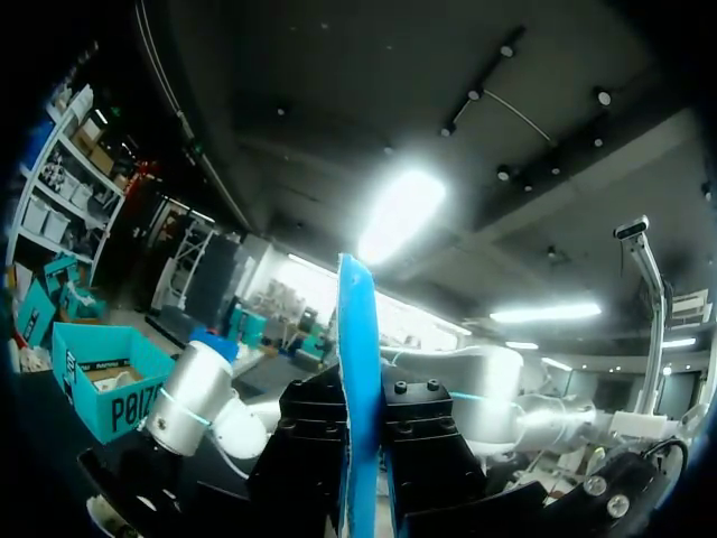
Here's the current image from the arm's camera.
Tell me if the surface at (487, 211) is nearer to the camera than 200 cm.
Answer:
no
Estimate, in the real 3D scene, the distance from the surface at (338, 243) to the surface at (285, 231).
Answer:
Straight line: 161.4 cm.
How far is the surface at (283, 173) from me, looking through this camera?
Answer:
The depth is 392.8 cm.
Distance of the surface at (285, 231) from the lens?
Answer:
629.3 cm from the camera.
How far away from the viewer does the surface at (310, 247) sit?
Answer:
The depth is 630.1 cm.
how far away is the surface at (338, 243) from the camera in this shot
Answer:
614.3 cm or so.
